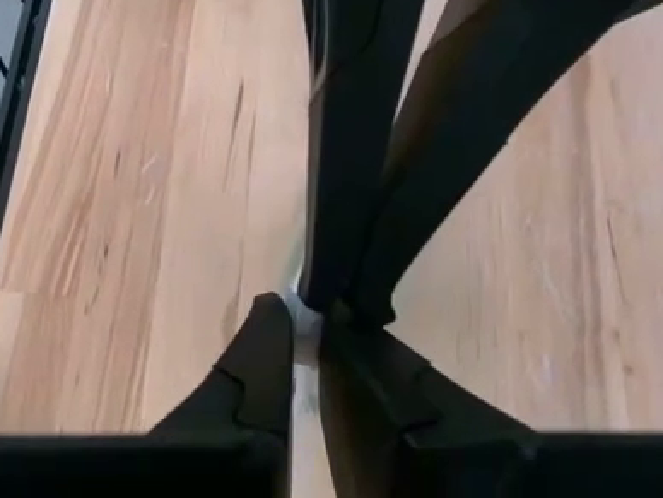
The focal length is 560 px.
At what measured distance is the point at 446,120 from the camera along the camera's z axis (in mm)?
82

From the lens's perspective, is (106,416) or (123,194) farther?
(123,194)

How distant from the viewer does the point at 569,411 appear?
0.264 m

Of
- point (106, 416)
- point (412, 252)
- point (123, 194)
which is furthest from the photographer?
point (123, 194)

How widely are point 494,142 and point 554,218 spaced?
8.66 inches

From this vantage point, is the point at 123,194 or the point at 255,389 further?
the point at 123,194

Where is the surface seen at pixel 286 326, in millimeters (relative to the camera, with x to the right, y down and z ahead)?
(-8, 12, 89)

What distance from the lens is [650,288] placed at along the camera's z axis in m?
0.278

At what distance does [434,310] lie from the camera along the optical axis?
27.5 cm

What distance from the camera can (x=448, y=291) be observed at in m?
0.278

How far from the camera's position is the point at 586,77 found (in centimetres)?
30.7

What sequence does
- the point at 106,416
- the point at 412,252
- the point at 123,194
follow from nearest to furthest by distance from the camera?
the point at 412,252 → the point at 106,416 → the point at 123,194

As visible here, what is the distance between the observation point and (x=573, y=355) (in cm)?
27.0

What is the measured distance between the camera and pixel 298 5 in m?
0.322

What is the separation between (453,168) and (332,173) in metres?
0.018

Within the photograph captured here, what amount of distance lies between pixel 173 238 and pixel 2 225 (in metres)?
0.101

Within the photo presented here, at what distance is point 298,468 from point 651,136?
0.236 meters

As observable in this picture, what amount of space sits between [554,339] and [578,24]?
216mm

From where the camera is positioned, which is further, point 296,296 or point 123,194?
point 123,194

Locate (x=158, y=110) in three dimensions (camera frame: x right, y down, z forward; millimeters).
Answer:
(-100, -79, 304)

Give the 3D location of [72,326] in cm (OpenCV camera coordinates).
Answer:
(-13.4, 4.0, 27.2)

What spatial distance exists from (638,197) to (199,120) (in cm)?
22.5

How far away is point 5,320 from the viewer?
272mm
